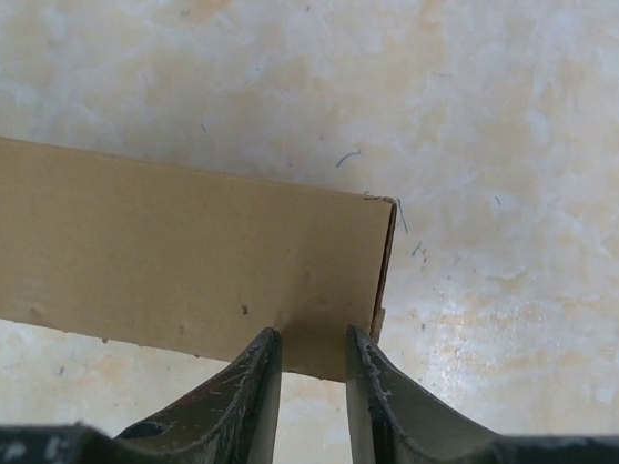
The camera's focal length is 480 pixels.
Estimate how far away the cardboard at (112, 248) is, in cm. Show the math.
True size ≈ 5.9 cm
Edges: (98, 336), (127, 160)
Apparent size = √((127 − 98)² + (336 − 160)²) = 178 px
Distance from the camera = focal length × true size ÷ apparent size = 480 × 5.9 ÷ 178 = 15.9 cm
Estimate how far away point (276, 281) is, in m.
0.154
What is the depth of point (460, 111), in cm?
33.0
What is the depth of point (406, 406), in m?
0.086
